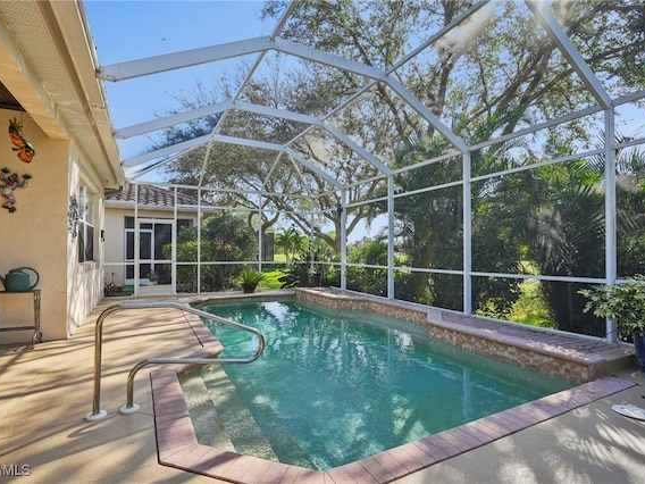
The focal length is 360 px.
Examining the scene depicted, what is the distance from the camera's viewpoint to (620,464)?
2583 mm

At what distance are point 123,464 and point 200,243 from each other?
1016 centimetres

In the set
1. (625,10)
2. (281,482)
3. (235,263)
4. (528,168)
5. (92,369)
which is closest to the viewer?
(281,482)

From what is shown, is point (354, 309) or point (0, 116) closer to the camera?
point (0, 116)

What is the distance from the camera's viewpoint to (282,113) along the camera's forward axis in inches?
318

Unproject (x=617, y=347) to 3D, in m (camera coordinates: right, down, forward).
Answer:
(4.04, 1.44, 5.05)

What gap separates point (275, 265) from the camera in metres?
13.5

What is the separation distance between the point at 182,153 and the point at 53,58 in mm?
6788

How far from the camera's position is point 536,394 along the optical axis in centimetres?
441

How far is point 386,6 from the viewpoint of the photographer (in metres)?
6.46

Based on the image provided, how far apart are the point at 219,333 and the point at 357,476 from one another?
18.6 ft

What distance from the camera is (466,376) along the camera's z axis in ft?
16.8

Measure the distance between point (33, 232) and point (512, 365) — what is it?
730 cm

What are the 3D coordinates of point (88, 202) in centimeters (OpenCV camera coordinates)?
(-532, -89, 809)

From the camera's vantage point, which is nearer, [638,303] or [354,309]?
[638,303]

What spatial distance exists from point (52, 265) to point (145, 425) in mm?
3748

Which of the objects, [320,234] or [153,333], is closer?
[153,333]

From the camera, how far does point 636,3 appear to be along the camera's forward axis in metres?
4.80

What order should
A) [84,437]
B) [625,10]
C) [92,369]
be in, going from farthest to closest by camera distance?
[625,10]
[92,369]
[84,437]

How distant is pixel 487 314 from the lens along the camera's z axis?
732cm

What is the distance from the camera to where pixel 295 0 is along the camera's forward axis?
445 cm

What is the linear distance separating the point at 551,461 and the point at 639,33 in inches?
222

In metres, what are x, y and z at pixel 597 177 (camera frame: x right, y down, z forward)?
(4.26, -1.00, 5.69)
